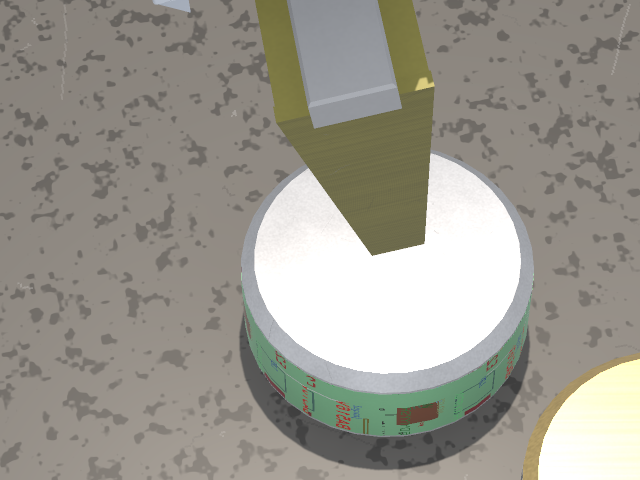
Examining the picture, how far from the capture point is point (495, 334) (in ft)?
2.01

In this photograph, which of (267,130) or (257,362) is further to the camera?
(267,130)

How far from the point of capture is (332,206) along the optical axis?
25.06 inches

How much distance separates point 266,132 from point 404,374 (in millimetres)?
120

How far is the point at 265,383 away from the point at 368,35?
35.3cm

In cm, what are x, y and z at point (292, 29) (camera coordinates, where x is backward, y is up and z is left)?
(-31.1, 3.0, 0.4)

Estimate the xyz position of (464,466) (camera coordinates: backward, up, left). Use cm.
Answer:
(-63.0, -6.6, -4.2)

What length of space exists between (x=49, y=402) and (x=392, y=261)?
11.1 cm

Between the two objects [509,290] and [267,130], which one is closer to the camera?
[509,290]

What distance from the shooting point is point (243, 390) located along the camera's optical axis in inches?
25.36

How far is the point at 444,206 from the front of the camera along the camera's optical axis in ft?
2.09

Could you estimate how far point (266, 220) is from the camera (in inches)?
24.97

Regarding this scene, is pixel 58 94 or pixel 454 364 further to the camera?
pixel 58 94

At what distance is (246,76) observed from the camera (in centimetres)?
70.6

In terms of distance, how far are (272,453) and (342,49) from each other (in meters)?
0.34

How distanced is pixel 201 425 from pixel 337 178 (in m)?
0.31

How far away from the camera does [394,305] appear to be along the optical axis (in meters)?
0.62

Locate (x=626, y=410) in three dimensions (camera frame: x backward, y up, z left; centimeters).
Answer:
(-59.9, -4.7, -8.4)

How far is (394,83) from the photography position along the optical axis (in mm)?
296

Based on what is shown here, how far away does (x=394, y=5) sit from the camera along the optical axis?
1.018 ft

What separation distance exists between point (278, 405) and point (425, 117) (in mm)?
334
